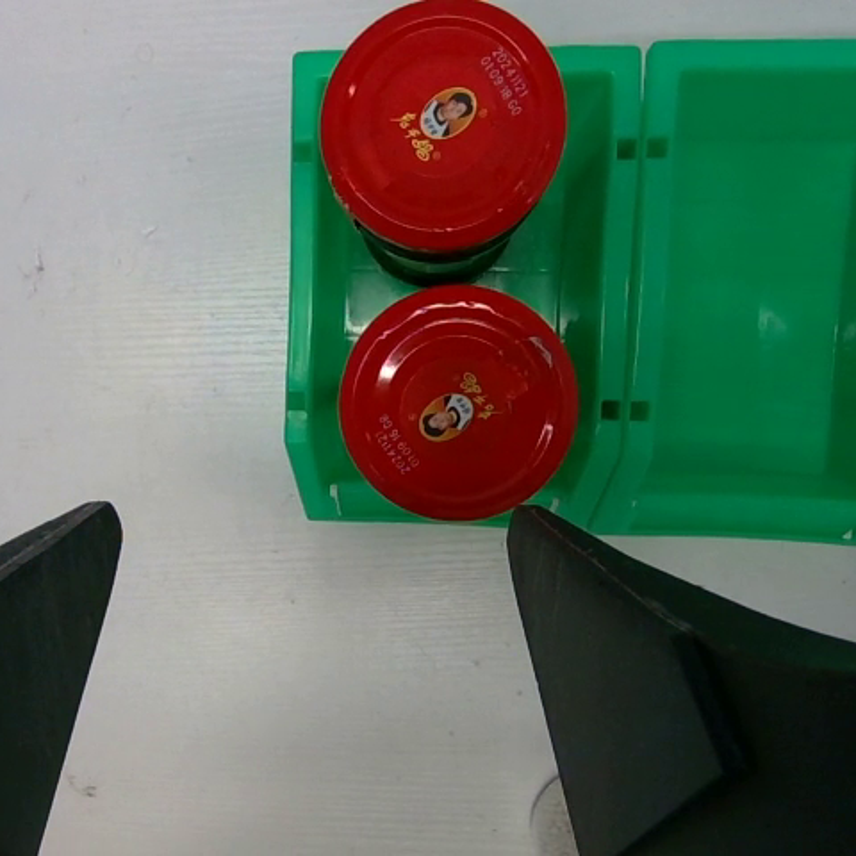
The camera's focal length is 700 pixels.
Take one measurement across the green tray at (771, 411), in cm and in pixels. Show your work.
True size ≈ 17.9 cm
Opposite edges: (754, 43), (754, 535)
Size in the image = 535 − 43 = 492 px
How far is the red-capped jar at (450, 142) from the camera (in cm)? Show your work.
True size ≈ 6.5 cm
Opposite edges: (339, 62), (534, 204)
Size in the image = √((534 − 339)² + (204 − 62)²) = 241 px
Depth = focal length × true size / size in the image = 700 × 6.5 / 241 = 18.9 cm
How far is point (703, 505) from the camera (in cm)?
27.5
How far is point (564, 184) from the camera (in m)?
0.30
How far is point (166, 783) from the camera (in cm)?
36.5
